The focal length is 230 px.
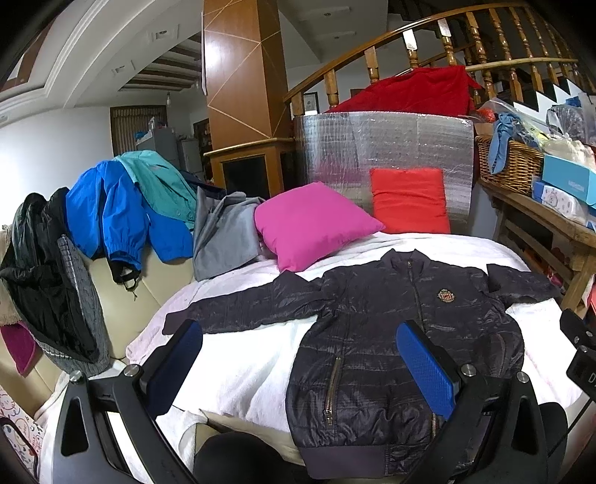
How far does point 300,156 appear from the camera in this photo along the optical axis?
1.206m

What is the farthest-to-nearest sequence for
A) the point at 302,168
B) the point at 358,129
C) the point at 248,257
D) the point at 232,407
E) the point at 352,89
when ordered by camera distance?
1. the point at 352,89
2. the point at 302,168
3. the point at 358,129
4. the point at 248,257
5. the point at 232,407

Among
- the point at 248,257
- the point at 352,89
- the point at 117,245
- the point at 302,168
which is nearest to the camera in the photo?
the point at 117,245

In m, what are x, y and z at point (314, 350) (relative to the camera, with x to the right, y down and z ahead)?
(0.031, 0.181, 0.407)

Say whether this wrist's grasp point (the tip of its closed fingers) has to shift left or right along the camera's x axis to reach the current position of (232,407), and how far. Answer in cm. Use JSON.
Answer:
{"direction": "left", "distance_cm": 12.1}

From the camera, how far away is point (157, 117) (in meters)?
3.614

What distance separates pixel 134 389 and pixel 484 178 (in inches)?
48.48

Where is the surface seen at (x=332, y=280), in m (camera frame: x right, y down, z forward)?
(0.090, 0.067, 0.599)

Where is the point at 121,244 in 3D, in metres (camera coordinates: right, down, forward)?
(-0.456, -0.028, 0.462)

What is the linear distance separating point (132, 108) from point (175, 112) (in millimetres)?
1120

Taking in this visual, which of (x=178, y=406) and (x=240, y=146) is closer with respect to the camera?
(x=178, y=406)

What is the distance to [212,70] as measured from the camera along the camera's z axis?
0.893m

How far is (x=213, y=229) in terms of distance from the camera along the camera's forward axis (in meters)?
0.838

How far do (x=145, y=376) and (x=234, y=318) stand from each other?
49.3 cm

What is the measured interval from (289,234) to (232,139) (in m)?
0.708

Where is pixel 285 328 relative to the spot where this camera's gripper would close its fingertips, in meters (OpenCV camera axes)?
(-0.028, 0.129, 0.364)

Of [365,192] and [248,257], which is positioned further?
[365,192]

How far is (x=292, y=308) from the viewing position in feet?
1.655

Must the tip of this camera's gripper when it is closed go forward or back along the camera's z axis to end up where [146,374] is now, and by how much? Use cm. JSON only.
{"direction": "back", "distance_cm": 6.6}

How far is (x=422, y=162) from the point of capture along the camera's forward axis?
101.3 cm

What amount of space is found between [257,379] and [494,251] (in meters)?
0.953

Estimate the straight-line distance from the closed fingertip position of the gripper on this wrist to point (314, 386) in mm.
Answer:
284

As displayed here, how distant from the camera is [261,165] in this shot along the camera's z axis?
1094 millimetres

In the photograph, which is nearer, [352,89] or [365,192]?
[365,192]

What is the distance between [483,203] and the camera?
3.195ft

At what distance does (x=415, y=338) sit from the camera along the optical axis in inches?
3.60

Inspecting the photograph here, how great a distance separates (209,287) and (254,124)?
0.821 meters
